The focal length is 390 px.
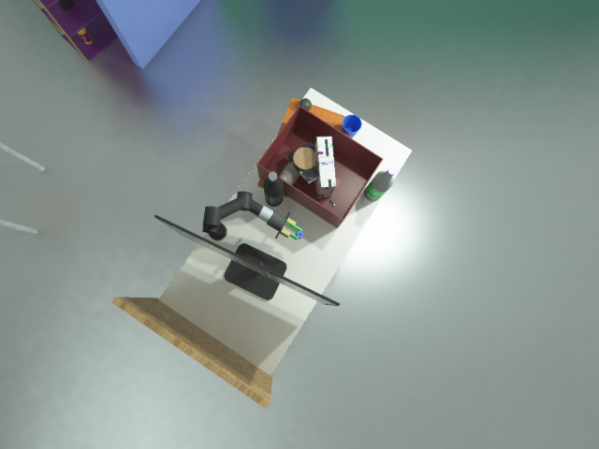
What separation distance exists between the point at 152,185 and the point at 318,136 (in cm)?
116.0

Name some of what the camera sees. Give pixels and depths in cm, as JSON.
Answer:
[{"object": "bottle", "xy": [273, 190], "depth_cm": 143.4}, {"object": "coaster", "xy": [305, 158], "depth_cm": 155.7}, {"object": "cup", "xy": [351, 125], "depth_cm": 170.4}, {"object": "monitor", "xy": [249, 276], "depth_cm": 156.8}]

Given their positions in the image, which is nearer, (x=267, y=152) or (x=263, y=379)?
(x=263, y=379)

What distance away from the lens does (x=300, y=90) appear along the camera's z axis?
97.60 inches

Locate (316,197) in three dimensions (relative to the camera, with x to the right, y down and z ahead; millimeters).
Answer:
(74, -114, 1652)

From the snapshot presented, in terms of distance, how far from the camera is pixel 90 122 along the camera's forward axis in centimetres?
236.7

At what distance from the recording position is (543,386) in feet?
7.218

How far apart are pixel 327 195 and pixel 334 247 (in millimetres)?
219

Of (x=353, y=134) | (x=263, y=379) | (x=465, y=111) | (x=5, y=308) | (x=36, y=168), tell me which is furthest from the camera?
(x=465, y=111)

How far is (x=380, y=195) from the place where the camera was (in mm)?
1576

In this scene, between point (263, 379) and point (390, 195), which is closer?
point (263, 379)

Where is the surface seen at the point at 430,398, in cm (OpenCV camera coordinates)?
(73.4, 97.4, 215.7)

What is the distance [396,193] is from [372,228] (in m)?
0.272

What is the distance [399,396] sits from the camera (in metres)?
2.151

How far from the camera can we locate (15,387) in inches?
81.15

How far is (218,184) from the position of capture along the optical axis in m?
2.332

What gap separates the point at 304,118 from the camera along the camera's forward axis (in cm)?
161.3

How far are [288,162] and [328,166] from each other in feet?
0.657
